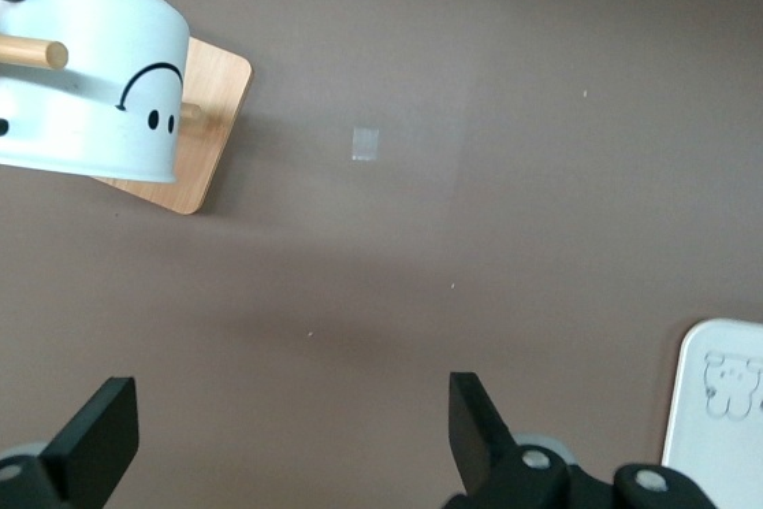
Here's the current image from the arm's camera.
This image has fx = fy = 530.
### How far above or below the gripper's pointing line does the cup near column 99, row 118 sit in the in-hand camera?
up 8.6 cm

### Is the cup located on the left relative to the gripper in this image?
yes

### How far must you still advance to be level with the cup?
7.5 cm

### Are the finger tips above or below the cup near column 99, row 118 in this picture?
below

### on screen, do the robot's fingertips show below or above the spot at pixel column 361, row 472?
above

